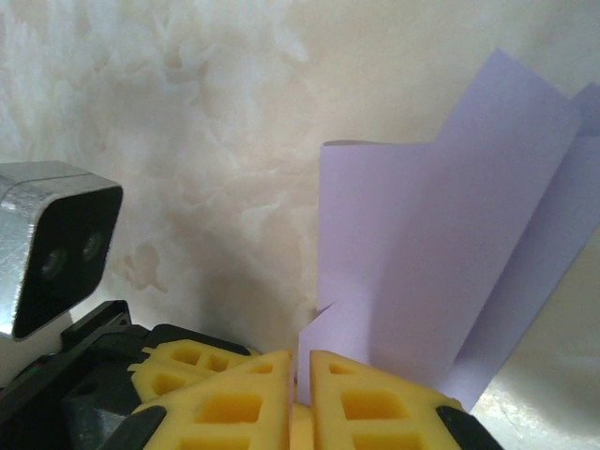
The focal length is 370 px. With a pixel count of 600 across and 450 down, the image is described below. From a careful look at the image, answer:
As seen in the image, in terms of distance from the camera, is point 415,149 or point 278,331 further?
point 278,331

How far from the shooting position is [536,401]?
3.52 inches

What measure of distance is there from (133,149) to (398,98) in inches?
5.88

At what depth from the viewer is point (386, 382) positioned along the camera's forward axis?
0.073m

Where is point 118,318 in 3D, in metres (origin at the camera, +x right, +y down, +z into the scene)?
(-0.084, 0.041, 0.170)

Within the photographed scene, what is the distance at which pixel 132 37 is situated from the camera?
7.18 inches

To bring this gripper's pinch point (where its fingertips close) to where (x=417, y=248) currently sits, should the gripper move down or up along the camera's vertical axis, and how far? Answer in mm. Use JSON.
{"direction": "up", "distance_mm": 30}

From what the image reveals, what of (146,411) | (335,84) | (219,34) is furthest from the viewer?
(219,34)

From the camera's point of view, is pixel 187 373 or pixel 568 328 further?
pixel 187 373

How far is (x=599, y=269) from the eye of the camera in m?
0.079

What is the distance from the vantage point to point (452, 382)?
10.2 cm

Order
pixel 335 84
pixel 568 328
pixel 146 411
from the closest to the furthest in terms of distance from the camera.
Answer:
pixel 146 411 → pixel 568 328 → pixel 335 84

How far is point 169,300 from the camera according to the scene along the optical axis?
192mm

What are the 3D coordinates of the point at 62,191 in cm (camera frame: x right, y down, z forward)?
(-6.5, -1.0, 10.1)

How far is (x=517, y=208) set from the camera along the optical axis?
87 millimetres

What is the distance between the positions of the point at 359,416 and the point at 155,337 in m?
0.095

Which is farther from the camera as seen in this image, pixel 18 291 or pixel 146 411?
pixel 18 291

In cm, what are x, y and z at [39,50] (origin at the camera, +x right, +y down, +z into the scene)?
(-18.6, -12.8, 26.1)

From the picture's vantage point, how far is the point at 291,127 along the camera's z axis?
127 millimetres

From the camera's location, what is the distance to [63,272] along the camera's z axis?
113 millimetres

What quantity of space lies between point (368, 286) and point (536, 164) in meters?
0.056

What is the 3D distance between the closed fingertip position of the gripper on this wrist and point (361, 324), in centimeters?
3.2

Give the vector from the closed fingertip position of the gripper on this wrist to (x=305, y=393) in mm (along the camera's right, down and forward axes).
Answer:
(1, 25, 42)

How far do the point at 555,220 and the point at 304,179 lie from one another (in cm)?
7.3

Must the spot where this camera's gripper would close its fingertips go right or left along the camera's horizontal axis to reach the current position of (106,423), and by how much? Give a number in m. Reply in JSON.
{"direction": "left", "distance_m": 0.055}

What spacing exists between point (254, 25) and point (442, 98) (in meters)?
0.075

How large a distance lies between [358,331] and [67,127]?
241 mm
